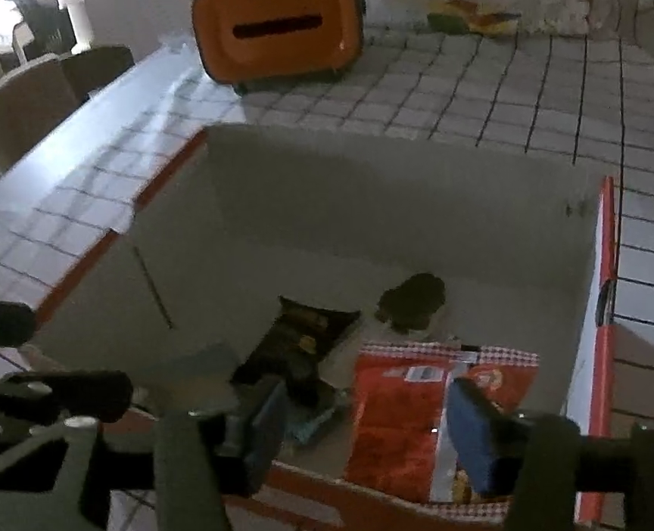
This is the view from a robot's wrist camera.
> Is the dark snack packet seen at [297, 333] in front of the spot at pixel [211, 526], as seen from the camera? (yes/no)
no
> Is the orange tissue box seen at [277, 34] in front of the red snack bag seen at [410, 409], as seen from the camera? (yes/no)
no
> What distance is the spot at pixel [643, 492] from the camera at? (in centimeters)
6.4 cm from the camera.
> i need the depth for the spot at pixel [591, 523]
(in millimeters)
160 mm.
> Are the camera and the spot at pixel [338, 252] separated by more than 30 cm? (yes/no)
yes
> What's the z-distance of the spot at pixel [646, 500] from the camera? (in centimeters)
Looks like 6.1 cm.
